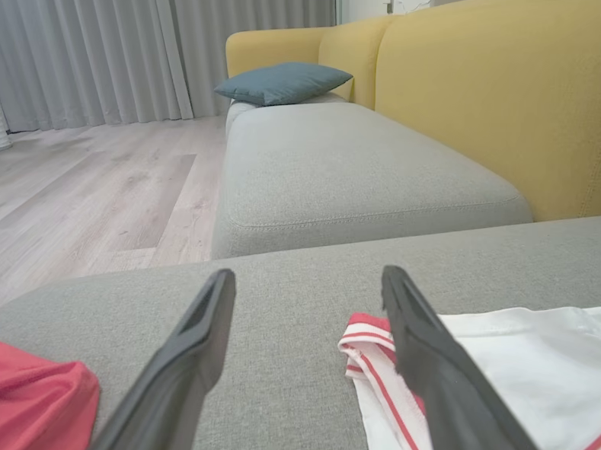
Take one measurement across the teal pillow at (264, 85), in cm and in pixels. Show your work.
Real span ~ 65.9 cm
Endpoints: (214, 91), (352, 77)
Span in the image = sqrt((352 - 214)**2 + (91 - 77)**2) = 139 px
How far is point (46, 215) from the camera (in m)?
1.553
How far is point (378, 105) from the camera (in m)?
1.519
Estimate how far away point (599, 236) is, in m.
0.413
